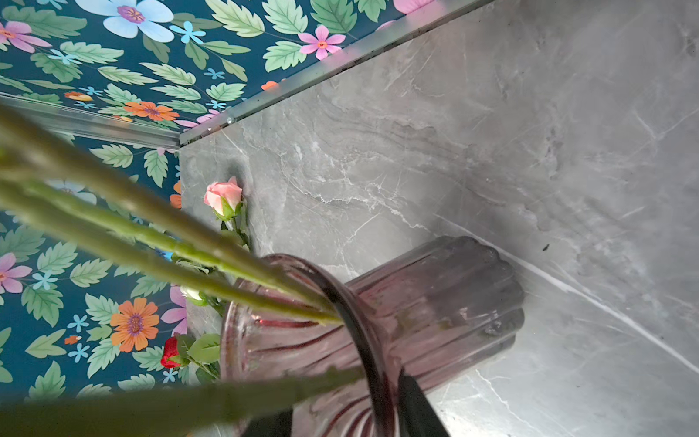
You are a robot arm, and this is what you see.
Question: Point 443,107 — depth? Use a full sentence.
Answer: Measured from the camera, point 443,107 is 29.7 centimetres away.

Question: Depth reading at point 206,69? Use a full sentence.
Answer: The z-distance from the camera to point 206,69 is 40.7 centimetres.

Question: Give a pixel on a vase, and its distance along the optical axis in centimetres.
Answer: 356,333, 10.0 centimetres

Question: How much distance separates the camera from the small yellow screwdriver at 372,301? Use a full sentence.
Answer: I don't see any small yellow screwdriver in this image.

